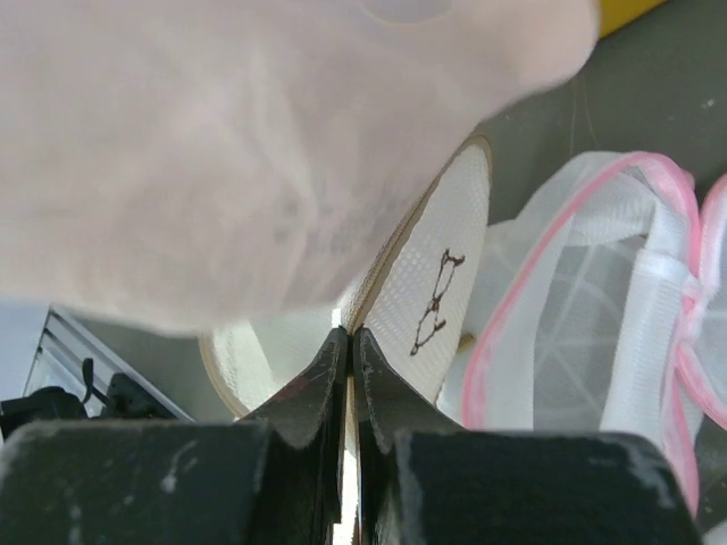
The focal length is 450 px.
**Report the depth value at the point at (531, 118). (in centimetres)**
31.2 cm.

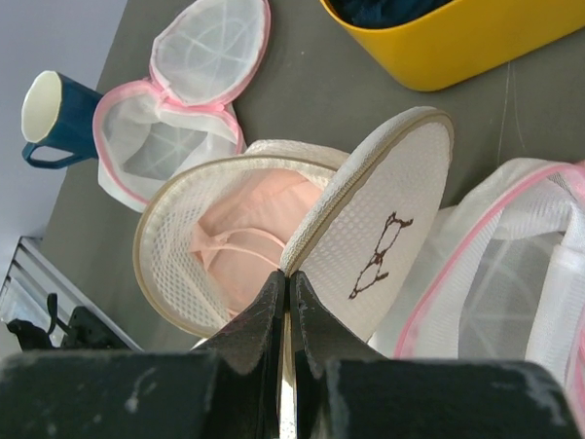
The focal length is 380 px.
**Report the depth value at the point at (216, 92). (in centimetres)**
41.6 cm.

